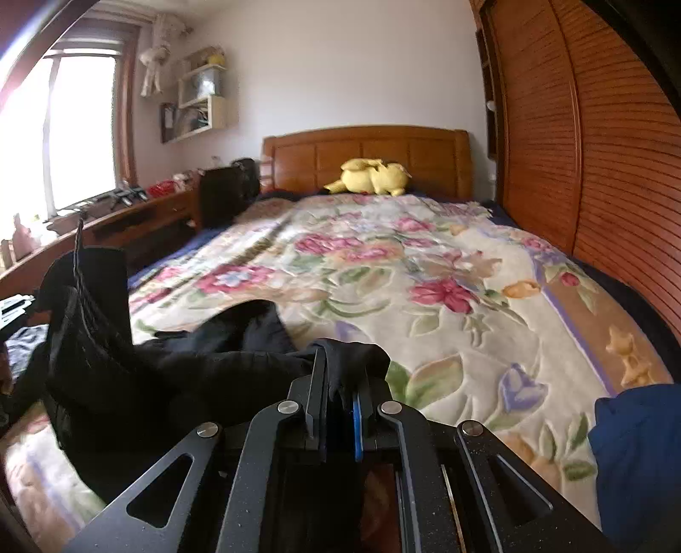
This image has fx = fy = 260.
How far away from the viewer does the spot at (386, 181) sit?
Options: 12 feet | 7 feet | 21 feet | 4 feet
4 feet
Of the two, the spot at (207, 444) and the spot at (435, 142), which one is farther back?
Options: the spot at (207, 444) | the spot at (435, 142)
the spot at (435, 142)
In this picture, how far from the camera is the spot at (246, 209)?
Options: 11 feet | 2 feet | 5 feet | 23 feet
5 feet
